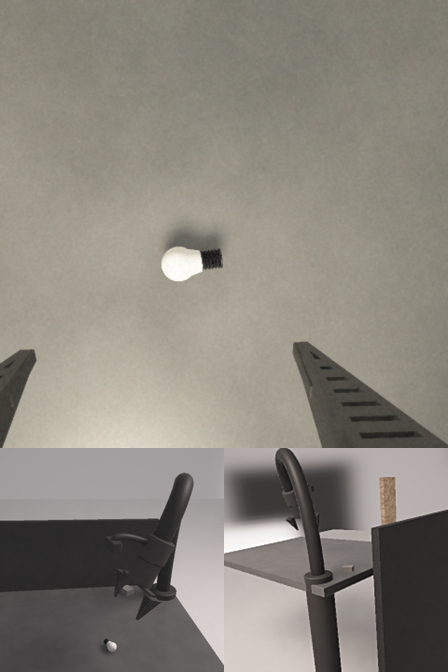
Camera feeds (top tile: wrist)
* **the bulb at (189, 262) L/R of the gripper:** right
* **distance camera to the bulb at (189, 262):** 25.2 centimeters
